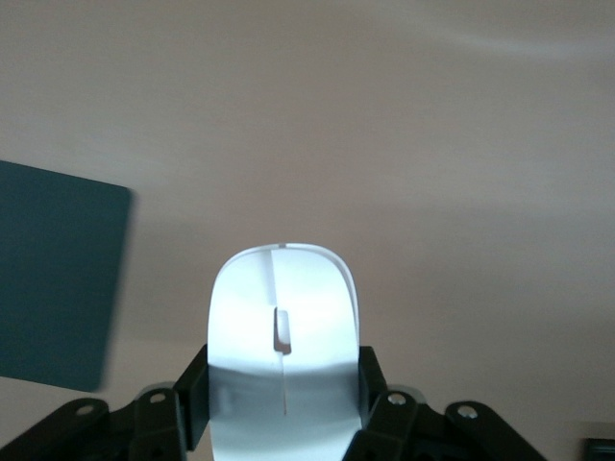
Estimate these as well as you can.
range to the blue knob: Not visible
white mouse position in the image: 283,327
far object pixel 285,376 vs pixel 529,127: Pixel 529,127
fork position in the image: Can't see any fork
